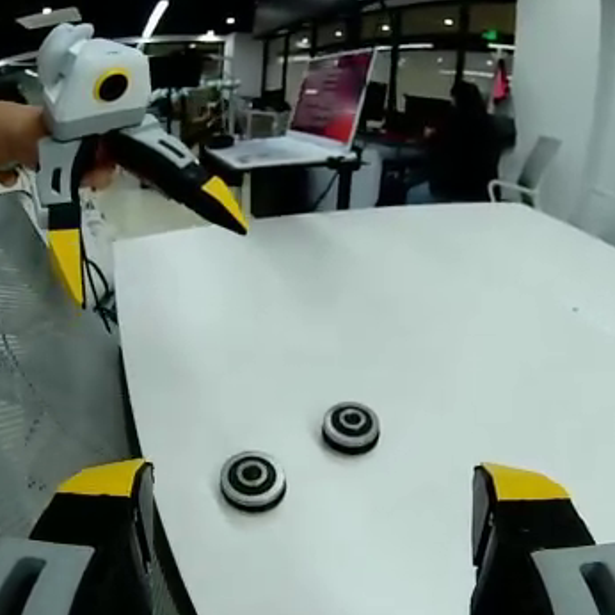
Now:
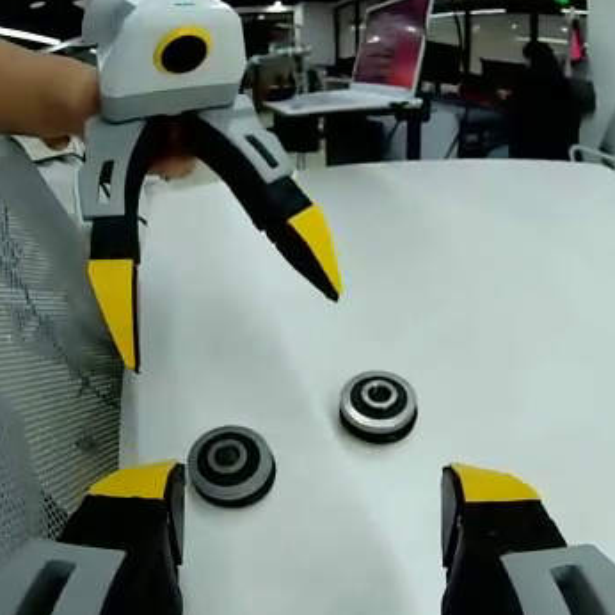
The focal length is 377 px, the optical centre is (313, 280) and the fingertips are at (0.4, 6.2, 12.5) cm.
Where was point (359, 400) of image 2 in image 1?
[338, 423]
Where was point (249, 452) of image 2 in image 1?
[268, 469]
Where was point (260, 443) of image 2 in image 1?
[273, 462]
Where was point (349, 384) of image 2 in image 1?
[329, 412]
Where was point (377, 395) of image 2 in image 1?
[351, 419]
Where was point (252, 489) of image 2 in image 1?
[270, 497]
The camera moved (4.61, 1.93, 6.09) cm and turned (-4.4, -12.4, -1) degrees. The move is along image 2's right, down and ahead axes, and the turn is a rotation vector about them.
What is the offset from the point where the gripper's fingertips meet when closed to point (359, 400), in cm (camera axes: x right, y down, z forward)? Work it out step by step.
In image 1: (338, 423)
Lens distortion: small
Corrected for the turn = (338, 423) rotated by (4.4, 12.4, 1) degrees = (418, 396)
Shift in x = 418 - 359 = 59 px
Pixels from centre = 418 - 313 = 105 px
Depth = (focal length × move right - pixels from centre × move ahead) / shift = (377 × 4.61 - 105 × 6.09) / 59 = (1737.97 - 639.45) / 59 = 1098.52 / 59 = 18.6 cm
Right of the camera ≈ 2.4 cm
Down from the camera ≈ 6.2 cm
Offset = (right, down, depth) - fingertips = (2.4, 6.2, 18.6) - (0.4, 6.2, 12.5) = (2.0, 0.0, 6.1) cm
Between the fingers? no
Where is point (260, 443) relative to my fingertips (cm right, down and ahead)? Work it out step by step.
In image 1: (273, 462)
Lens distortion: large, but it mostly cancels out here
Corrected for the turn = (273, 462) rotated by (4.4, 12.4, 1) degrees = (352, 427)
Shift in x = 352 - 260 = 92 px
Pixels from centre = 352 - 313 = 39 px
Depth = (focal length × move right - pixels from centre × move ahead) / shift = (377 × 4.61 - 39 × 6.09) / 92 = (1737.97 - 237.51) / 92 = 1500.46 / 92 = 16.3 cm
Right of the camera ≈ -2.5 cm
Down from the camera ≈ 7.6 cm
Offset = (right, down, depth) - fingertips = (-2.5, 7.6, 16.3) - (0.4, 6.2, 12.5) = (-2.9, 1.4, 3.8) cm
Between the fingers? no
